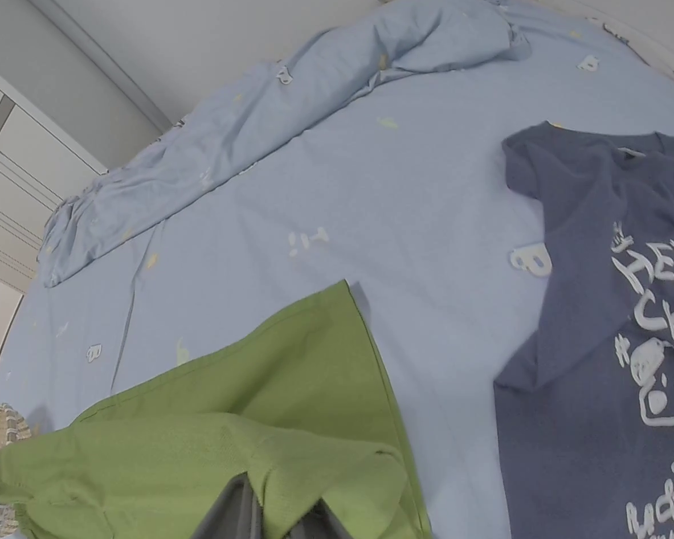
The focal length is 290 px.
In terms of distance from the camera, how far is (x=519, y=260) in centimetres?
24.3

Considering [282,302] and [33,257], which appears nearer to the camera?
[282,302]

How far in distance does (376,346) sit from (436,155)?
0.794ft

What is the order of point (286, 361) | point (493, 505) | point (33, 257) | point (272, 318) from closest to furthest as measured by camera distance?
point (493, 505), point (286, 361), point (272, 318), point (33, 257)

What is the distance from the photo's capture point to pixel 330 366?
23.2 cm

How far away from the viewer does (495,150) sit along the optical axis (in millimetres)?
325

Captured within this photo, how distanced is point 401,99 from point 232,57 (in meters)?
1.154

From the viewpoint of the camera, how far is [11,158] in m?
0.746

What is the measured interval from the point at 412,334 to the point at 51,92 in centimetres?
144.8

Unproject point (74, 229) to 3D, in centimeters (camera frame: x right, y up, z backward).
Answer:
(-77.5, 15.9, -67.4)

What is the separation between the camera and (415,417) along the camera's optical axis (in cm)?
19.7

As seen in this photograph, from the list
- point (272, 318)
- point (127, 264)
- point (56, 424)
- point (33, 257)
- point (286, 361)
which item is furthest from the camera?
point (33, 257)

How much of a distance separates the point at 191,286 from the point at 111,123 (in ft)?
4.049

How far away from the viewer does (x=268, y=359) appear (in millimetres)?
244

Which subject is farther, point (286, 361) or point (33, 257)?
point (33, 257)

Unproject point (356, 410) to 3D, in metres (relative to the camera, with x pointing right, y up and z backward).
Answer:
(0.018, -0.103, -0.206)

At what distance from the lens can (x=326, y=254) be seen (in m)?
0.314

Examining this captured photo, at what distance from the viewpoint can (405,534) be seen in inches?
5.45

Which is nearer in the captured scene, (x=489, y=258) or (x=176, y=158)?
(x=489, y=258)

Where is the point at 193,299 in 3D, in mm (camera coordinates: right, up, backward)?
(-183, -35, -348)

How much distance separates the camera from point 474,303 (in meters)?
0.235

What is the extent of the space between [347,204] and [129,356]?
355 millimetres

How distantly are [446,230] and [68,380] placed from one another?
61.8cm
